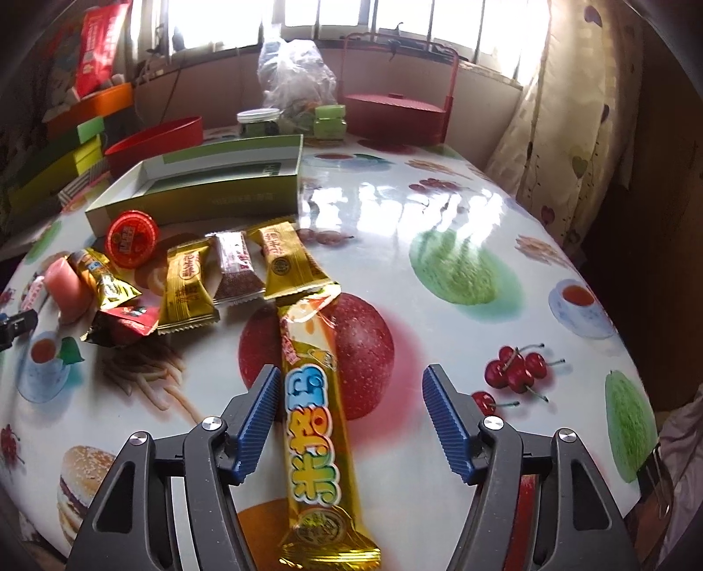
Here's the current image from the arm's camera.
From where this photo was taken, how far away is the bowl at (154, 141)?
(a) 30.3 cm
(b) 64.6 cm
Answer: (a) 30.3 cm
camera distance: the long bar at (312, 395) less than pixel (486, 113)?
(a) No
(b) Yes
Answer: (b) Yes
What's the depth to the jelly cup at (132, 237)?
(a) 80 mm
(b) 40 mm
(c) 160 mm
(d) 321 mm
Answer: (c) 160 mm
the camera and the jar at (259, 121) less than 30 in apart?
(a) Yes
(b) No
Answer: (a) Yes
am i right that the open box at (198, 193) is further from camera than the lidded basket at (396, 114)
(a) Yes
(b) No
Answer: (b) No
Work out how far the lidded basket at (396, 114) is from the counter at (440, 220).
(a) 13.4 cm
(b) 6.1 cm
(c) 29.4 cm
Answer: (c) 29.4 cm
